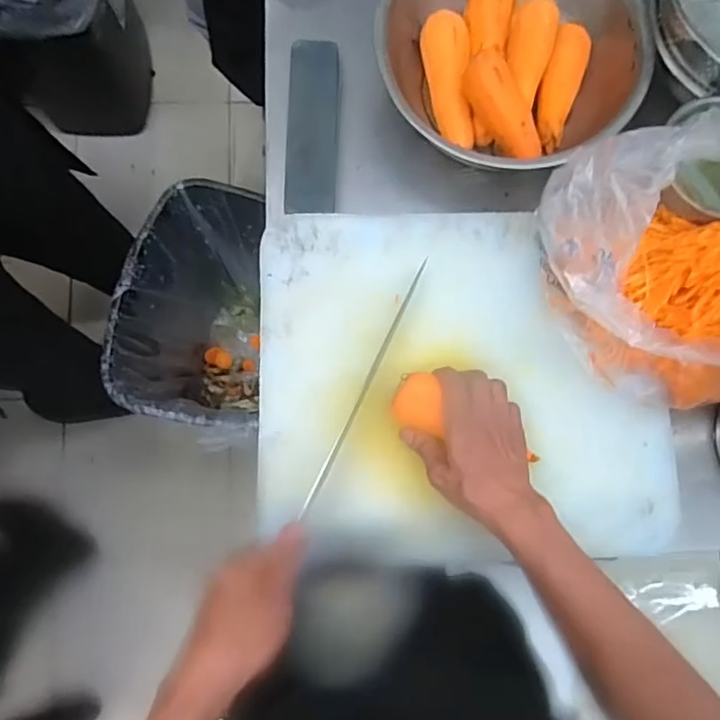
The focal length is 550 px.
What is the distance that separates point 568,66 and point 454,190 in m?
0.166

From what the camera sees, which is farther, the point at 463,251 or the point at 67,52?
the point at 67,52

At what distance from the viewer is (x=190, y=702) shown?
13.03 inches

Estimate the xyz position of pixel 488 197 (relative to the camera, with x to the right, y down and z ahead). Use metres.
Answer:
(0.141, -0.173, 0.604)

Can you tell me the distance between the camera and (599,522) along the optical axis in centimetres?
50.0

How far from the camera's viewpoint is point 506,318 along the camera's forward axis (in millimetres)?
545

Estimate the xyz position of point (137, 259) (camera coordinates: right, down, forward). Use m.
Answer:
(-0.357, -0.157, 0.934)

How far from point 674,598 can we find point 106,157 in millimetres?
1752

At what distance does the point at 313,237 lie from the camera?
0.564 m

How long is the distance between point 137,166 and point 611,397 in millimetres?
1372

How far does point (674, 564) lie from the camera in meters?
1.205

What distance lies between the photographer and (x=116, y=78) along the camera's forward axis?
1.384m

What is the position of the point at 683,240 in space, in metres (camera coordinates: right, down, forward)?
(0.291, -0.105, 0.486)

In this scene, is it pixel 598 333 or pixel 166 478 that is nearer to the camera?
pixel 598 333

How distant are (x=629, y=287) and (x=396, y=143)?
28.8cm

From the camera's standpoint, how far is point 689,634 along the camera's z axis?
1165 mm

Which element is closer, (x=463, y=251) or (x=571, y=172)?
(x=571, y=172)

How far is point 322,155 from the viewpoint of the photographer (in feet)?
1.968

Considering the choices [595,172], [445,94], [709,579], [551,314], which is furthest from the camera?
[709,579]

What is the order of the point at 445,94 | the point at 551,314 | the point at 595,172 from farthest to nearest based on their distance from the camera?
the point at 445,94
the point at 551,314
the point at 595,172

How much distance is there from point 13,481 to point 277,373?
100.2 centimetres

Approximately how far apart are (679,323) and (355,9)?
1.624 ft

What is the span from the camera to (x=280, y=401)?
1.706 feet
